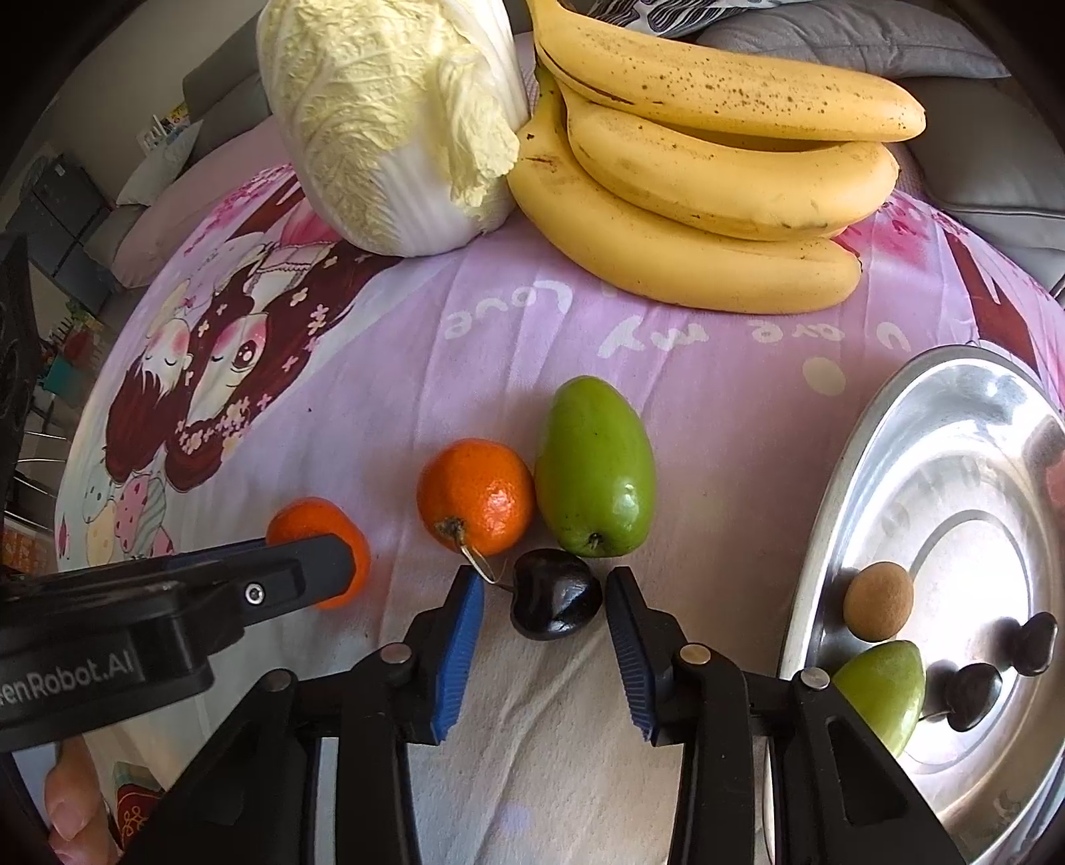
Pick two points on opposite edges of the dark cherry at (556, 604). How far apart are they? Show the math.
Real size ~ 2.7 cm
Edge pixels: (554, 639), (560, 549)
Size in the image = sqrt((560 - 554)**2 + (639 - 549)**2) = 90 px
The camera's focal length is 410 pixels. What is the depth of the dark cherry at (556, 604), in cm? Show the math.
Depth = focal length * real size / size in the image = 410 * 2.7 / 90 = 12.3 cm
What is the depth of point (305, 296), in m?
0.200
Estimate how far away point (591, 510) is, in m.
0.110
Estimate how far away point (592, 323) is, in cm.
15.8
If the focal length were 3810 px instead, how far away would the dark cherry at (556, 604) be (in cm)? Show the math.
Depth = focal length * real size / size in the image = 3810 * 2.7 / 90 = 114.3 cm
